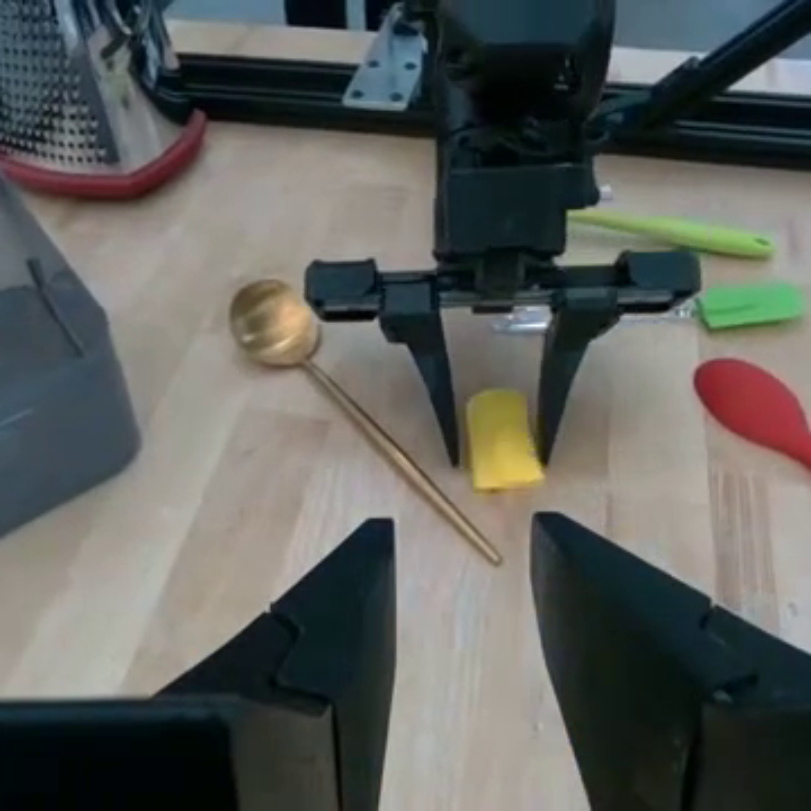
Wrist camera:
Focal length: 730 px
Before grasping the slim green utensil at <722, 239>, what lateral and vertical alignment move is needed?
1) right 191 mm, then up 4 mm
2) left 191 mm, then up 4 mm

1

With respect to the gripper, is the red utensil at <746, 395> located on the left or on the right?
1) left
2) right

2

Please estimate how far the red utensil at <746, 395> lies ahead of the gripper tips along its pointing axis.
1) 253 mm
2) 414 mm

1

How far to the left or right of where the gripper is pointing is the gold spoon?
1) right 74 mm
2) left 74 mm

2

How far does the TCP still need to travel forward to reach the level of the gold spoon?
1) 562 mm
2) 290 mm
3) 1089 mm
4) 149 mm

2

